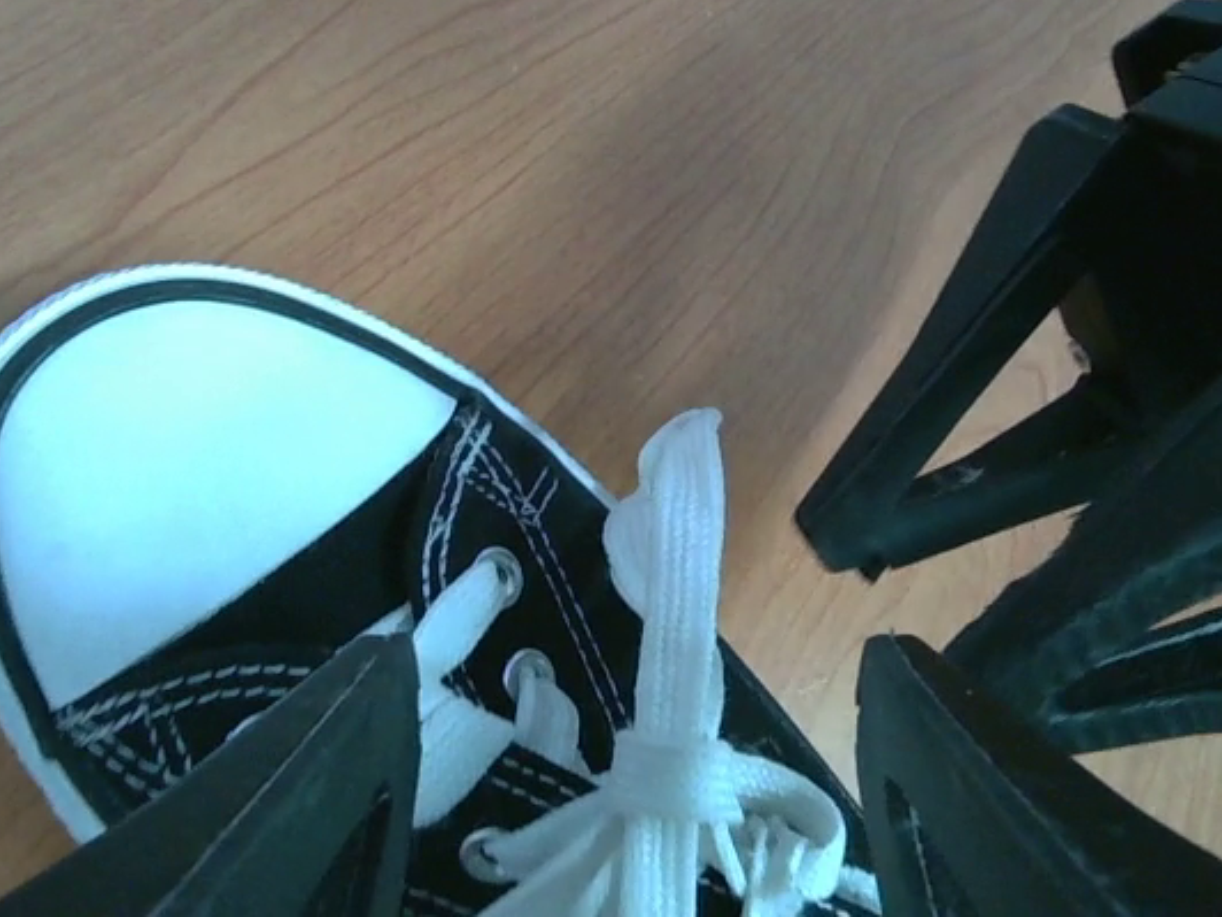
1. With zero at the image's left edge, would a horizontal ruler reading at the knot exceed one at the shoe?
yes
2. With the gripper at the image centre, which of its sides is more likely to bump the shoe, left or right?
left
